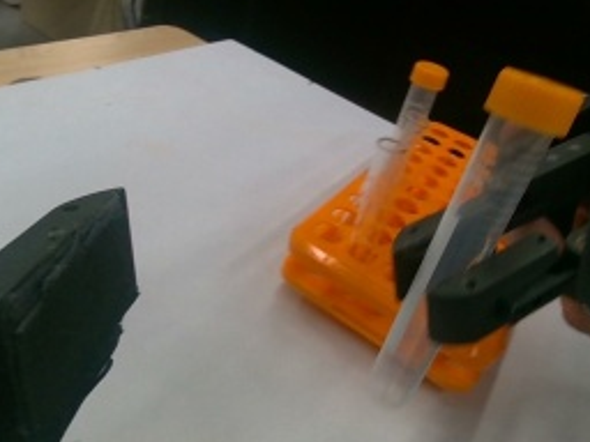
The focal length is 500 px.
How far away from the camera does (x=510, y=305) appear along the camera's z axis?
0.138 m

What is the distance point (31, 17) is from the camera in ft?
6.574

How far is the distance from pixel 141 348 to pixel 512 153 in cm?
20.5

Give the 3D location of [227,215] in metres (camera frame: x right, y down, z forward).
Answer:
(-0.047, -0.004, 0.354)

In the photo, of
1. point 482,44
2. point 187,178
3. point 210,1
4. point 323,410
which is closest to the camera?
point 323,410

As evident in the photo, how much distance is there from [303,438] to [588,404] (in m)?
0.182

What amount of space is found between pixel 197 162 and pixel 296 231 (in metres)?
0.146

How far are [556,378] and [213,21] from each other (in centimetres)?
137.2

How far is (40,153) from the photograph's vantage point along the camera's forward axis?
35.7 centimetres

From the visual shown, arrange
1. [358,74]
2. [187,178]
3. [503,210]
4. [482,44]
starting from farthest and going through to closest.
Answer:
[358,74]
[482,44]
[187,178]
[503,210]

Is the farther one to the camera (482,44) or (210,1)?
(210,1)

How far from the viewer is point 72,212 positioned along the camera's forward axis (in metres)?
0.086

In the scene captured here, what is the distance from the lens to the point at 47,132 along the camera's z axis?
37.8 cm

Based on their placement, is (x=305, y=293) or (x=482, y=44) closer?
(x=305, y=293)

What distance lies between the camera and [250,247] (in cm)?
33.4

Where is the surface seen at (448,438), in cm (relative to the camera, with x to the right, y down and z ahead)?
(7.9, 11.2, 26.0)

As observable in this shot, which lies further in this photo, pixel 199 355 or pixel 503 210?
pixel 199 355

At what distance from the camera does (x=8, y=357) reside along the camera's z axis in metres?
0.065

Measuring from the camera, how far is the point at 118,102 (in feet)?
1.430

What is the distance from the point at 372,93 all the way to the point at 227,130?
834mm

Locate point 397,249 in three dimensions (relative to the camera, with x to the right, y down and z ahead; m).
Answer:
(0.031, 0.009, 0.152)

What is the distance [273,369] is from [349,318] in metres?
0.051

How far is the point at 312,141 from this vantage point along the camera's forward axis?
1.517 feet
